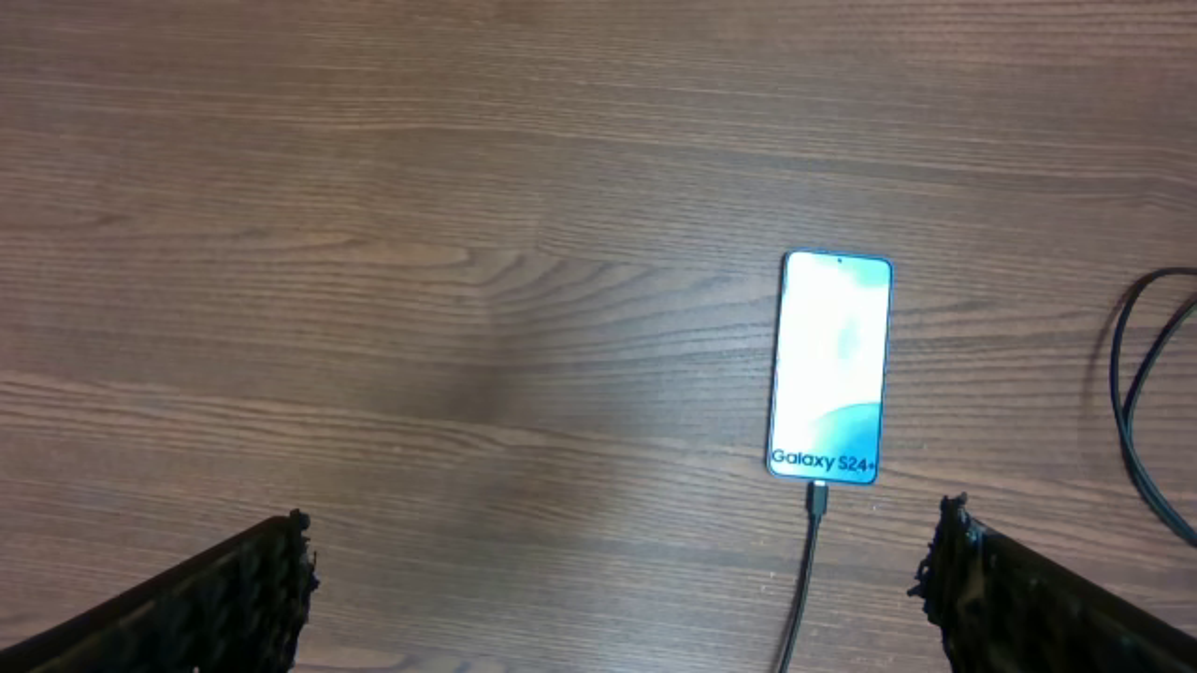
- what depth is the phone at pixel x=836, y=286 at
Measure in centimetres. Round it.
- About 42 cm.
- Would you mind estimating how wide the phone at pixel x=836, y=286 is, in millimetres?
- About 75 mm.
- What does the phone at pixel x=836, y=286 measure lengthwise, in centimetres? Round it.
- About 16 cm.
